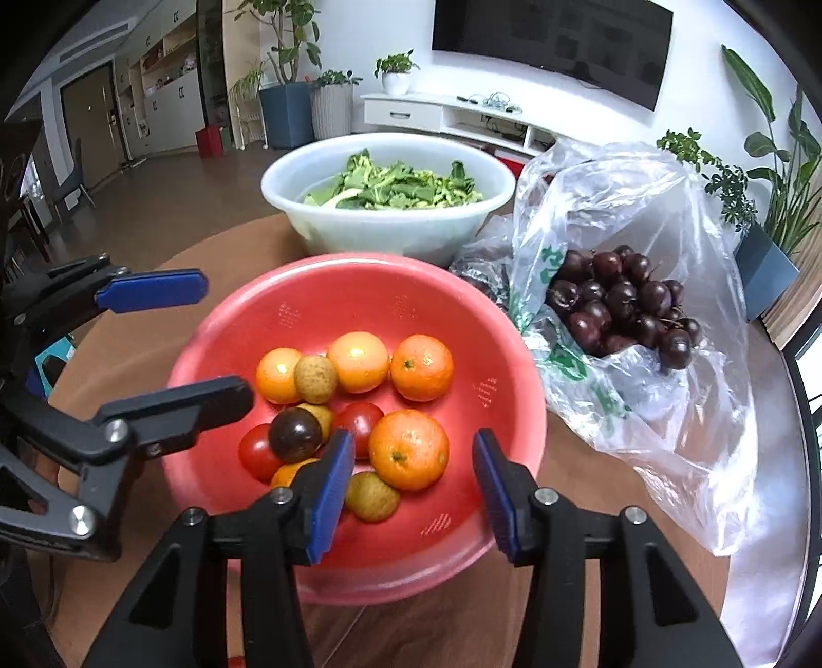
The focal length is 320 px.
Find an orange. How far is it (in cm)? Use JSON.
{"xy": [406, 444], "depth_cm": 13.7}
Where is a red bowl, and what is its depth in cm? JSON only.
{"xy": [315, 300], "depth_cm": 19.9}
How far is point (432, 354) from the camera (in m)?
0.181
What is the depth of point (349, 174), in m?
0.310
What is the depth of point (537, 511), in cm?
7.2
